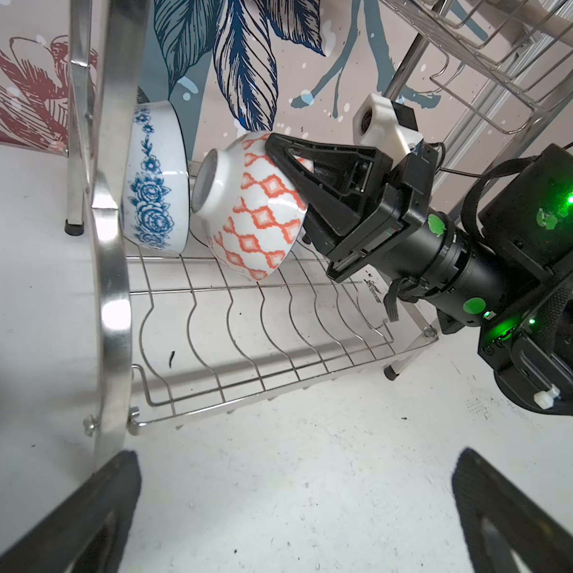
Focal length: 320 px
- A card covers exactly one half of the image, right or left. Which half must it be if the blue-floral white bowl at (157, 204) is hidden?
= left
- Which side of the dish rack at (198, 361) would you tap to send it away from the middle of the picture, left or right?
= right
